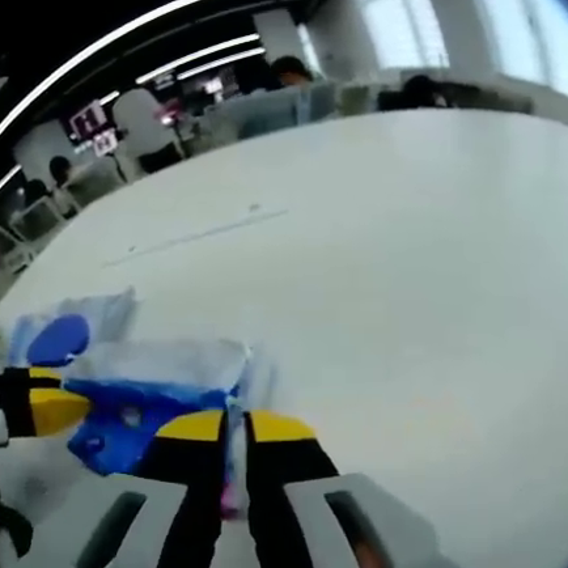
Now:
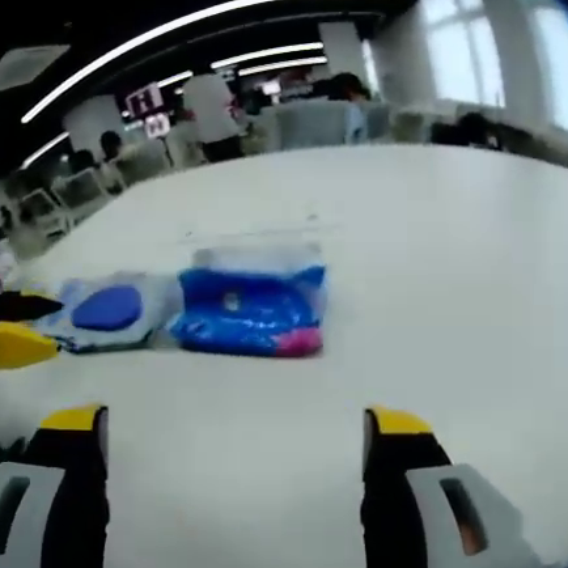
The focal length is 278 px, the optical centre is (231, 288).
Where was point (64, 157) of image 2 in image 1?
[21, 190]
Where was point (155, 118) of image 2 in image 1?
[101, 136]
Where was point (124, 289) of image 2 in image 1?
[73, 319]
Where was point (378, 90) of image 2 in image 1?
[320, 70]
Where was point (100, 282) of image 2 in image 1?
[49, 314]
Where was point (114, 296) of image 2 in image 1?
[63, 327]
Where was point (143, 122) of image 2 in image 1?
[91, 141]
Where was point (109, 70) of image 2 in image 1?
[49, 95]
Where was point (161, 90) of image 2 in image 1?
[103, 108]
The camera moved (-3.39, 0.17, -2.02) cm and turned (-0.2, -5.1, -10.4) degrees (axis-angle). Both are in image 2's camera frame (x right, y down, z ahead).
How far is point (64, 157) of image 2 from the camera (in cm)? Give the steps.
Same point in image 1: (21, 190)
Lens distortion: too large to triangulate
Depth by eye ≈ 400.4 cm
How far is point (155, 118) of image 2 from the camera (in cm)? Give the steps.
Same point in image 1: (101, 136)
Lens distortion: too large to triangulate
Depth by eye ≈ 285.0 cm
